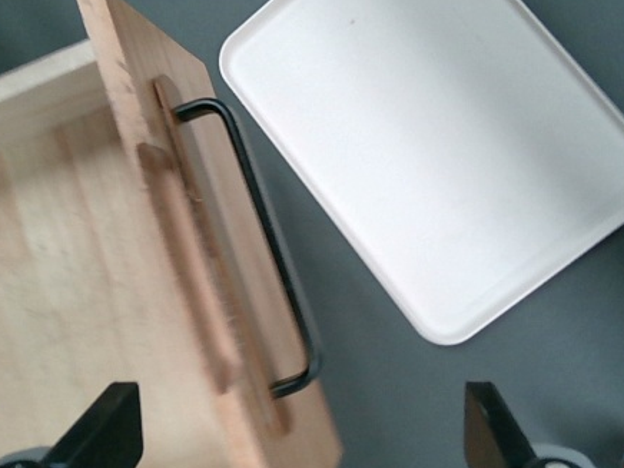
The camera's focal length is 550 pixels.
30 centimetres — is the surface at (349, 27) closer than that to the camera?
No

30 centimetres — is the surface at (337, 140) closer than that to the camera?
No

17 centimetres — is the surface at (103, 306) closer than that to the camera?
No

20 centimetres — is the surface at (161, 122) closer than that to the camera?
No

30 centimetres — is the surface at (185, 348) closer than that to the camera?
No

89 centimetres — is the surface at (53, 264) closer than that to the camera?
Yes

